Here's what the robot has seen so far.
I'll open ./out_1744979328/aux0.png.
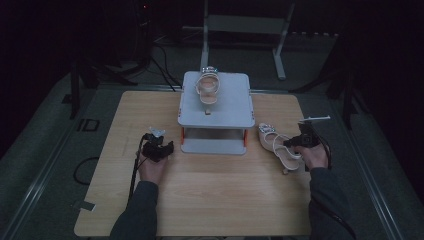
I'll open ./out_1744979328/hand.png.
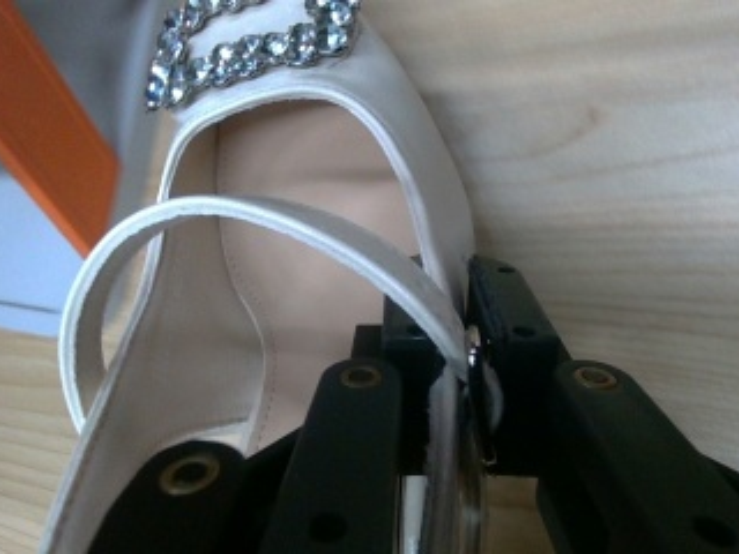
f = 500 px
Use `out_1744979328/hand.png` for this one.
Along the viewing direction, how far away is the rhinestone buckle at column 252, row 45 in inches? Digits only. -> 6
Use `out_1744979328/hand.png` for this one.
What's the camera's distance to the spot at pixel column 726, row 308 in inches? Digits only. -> 5
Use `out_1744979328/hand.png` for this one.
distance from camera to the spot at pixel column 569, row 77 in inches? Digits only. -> 6
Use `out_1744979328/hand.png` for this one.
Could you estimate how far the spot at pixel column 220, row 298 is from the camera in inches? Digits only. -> 6
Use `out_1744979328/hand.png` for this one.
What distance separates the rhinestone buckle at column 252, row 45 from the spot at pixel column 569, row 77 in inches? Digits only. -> 4
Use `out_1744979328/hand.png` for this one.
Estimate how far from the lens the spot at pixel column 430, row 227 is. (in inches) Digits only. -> 4
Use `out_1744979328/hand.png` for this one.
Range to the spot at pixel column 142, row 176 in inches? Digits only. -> 8
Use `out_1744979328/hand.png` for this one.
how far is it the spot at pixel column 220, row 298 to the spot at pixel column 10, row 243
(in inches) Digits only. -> 5
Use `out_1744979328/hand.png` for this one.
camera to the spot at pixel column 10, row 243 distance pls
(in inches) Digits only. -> 9
